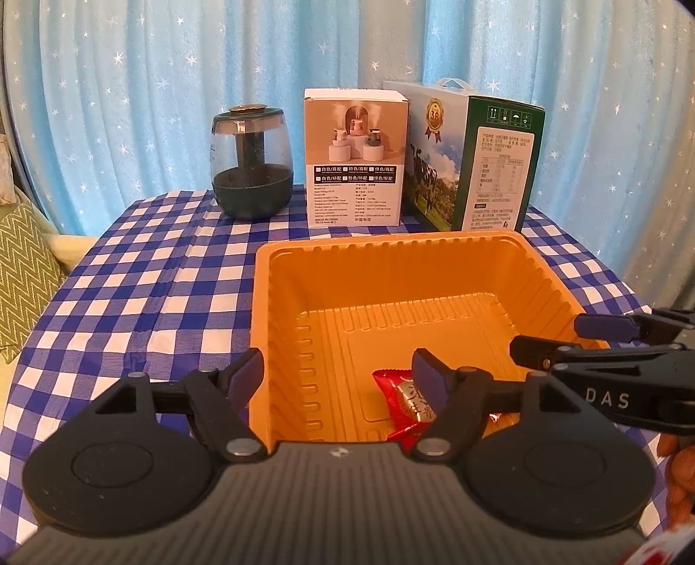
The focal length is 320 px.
1. I want to know how far the point at x=157, y=312 is from the camera.
A) 306 mm
B) 162 mm
A
2. Work out how far the point at x=471, y=63 is from the camera's viewpoint.
A) 1700 mm
B) 286 mm
C) 518 mm
D) 938 mm
C
3. Tell me the distance from the viewpoint to the point at x=260, y=277.
A) 770 mm
B) 254 mm
C) 442 mm
B
4. Find the distance between the point at x=134, y=199 and the camera.
A) 798 mm
B) 212 mm
C) 411 mm
D) 109 mm
A
5. Is it the point at x=573, y=305 or the point at x=153, y=71 that's farther from the camera?
A) the point at x=573, y=305
B) the point at x=153, y=71
B
6. Quick one: depth of the point at x=441, y=209?
A) 848 mm
B) 406 mm
B
7. Judging from the image, how far is the point at x=471, y=63 from the point at x=134, y=199?
A) 935 mm
B) 591 mm
A
